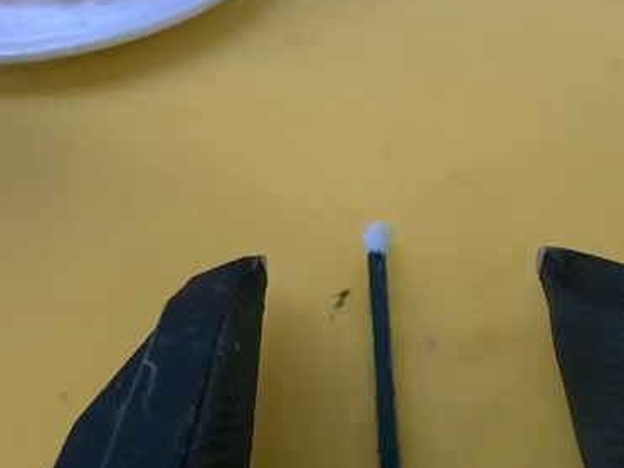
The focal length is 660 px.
Calculate the distance from the spot at (394, 305) to the match at (382, 367). [centimetres] 1.2 centimetres.
Calculate the distance from the spot at (377, 418) to the spot at (565, 435). [centimetres] 2.7 centimetres.
Calculate the distance from the spot at (175, 7) to the spot at (26, 53). [centimetres] 3.8 centimetres.
Calculate the distance from the spot at (587, 330) to the spot at (332, 403). [centimetres] 3.9 centimetres.
Estimate how far from the lens the match at (382, 367) is. [centimetres] 10.4 centimetres.
